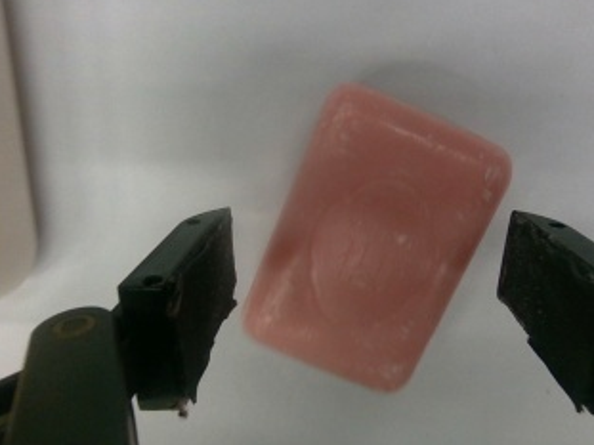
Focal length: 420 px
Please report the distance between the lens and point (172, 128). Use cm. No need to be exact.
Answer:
That's 14 cm.
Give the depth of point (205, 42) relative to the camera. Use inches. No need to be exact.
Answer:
Around 5 in.
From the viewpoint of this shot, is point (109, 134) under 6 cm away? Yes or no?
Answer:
no
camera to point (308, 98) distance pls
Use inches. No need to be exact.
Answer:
Roughly 5 in.
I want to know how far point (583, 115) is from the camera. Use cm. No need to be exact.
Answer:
I'd estimate 12 cm.
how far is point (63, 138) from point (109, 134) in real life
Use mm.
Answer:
About 16 mm, straight-line.
